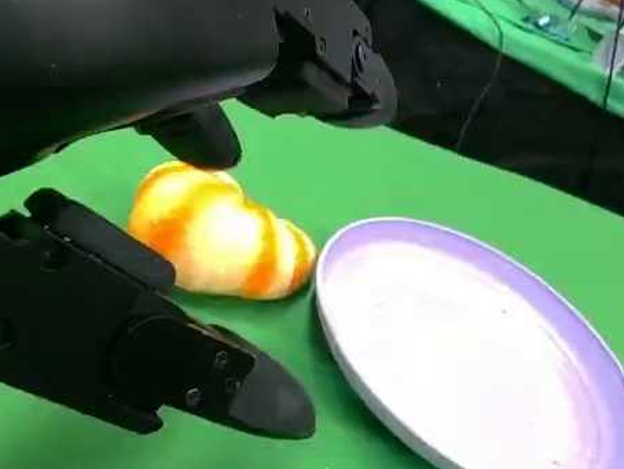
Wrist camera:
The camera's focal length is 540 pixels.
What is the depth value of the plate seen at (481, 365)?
32.2 centimetres

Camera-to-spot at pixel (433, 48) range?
84.8 centimetres

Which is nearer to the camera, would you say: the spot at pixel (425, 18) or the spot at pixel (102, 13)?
the spot at pixel (102, 13)

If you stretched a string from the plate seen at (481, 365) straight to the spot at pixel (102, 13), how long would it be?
30.5 centimetres

